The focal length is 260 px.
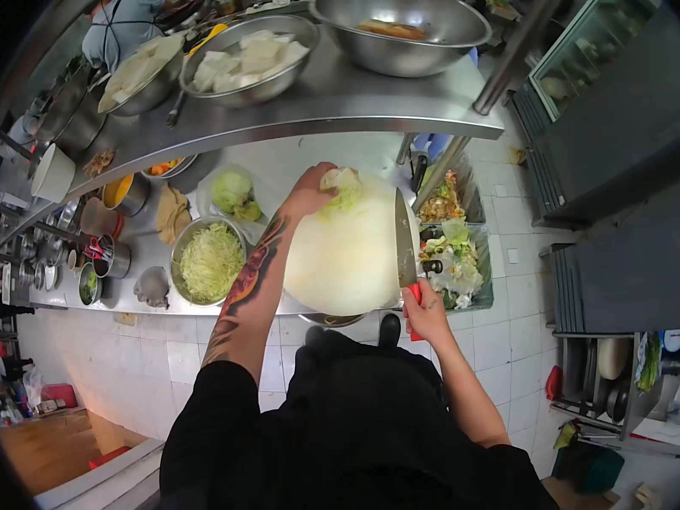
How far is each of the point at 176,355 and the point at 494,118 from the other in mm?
1865

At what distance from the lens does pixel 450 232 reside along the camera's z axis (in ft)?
3.116

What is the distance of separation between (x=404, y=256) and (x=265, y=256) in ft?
0.951

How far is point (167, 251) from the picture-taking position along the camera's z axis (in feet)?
2.418

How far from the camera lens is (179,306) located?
2.233 ft

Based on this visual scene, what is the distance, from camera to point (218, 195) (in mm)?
667

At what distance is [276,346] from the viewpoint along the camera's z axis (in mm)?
1379

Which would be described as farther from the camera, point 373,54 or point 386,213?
point 386,213

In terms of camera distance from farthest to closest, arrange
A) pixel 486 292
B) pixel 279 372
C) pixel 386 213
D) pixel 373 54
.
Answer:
pixel 279 372 → pixel 486 292 → pixel 386 213 → pixel 373 54

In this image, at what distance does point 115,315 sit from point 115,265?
92.0 centimetres

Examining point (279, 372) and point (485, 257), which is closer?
point (485, 257)

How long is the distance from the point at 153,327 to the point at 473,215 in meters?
1.907

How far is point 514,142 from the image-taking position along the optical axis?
158.6 cm

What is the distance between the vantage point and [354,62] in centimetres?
28.3

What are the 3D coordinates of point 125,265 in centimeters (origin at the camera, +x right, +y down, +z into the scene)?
(-76.6, 3.0, 69.8)

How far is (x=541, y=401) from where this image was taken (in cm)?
121.8

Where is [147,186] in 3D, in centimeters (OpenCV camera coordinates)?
(-72.1, -25.7, 75.6)

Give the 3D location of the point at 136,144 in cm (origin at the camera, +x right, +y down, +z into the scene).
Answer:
(-38.5, -20.8, 34.8)

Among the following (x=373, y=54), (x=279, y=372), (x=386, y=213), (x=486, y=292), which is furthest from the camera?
(x=279, y=372)

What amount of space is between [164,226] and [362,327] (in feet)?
3.717

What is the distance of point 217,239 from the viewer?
668 millimetres

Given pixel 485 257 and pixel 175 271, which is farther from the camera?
pixel 485 257

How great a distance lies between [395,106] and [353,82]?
7.8 centimetres
